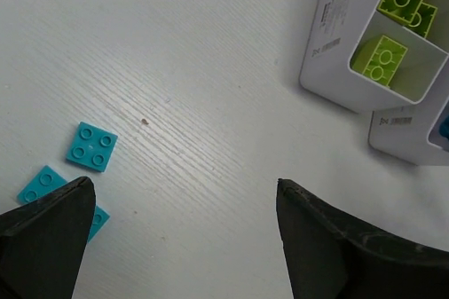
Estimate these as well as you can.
[request] Would a hand coming straight in from the left edge of the frame pass the green brick @ <377, 59>'s horizontal position before reaching the cyan lego @ <91, 147>'s?
[reply] no
[request] Someone behind the camera is looking at the cyan lego @ <91, 147>. Which way should they turn their head to see the green brick @ <377, 59>, right or left?
[reply] right
